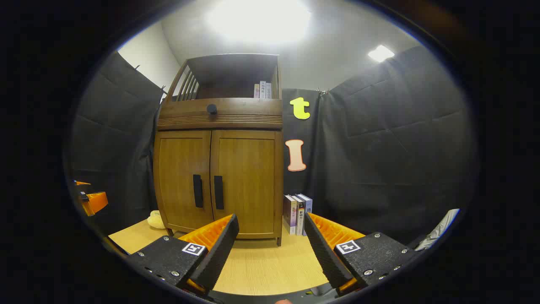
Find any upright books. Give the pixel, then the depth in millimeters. x=299, y=213, 602 millimeters
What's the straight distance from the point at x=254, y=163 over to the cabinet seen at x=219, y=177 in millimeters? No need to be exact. 138 millimeters.
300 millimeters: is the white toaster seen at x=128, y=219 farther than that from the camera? I don't see any white toaster in this image.
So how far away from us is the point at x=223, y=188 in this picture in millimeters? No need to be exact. 462 millimeters.
